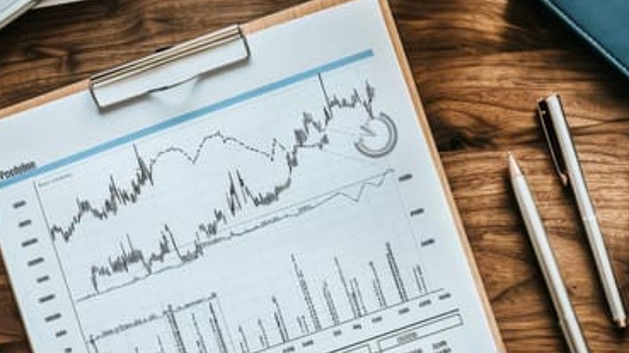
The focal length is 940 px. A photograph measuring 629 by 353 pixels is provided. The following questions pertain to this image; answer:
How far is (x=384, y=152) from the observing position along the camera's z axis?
76 cm

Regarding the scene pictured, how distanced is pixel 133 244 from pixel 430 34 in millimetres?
295

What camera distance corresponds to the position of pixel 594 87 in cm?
78

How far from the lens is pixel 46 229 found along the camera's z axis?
752mm

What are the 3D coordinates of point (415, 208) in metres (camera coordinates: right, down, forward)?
(0.08, 0.03, 0.76)

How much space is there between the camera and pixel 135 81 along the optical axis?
752 mm

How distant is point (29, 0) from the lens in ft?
2.43

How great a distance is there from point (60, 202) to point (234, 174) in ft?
0.46

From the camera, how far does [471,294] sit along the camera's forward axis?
29.7 inches

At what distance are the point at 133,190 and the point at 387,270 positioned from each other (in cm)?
21

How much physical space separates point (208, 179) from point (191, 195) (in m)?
0.02

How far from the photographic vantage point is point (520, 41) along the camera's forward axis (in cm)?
78

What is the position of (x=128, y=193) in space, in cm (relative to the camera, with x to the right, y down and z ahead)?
(-15, 1, 75)

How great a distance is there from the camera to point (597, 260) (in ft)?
2.49

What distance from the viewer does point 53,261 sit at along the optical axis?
0.75 metres

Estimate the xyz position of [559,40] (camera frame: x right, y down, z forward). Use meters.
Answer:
(0.20, -0.11, 0.78)

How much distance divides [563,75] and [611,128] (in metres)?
0.06

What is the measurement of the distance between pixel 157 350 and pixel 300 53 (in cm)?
26
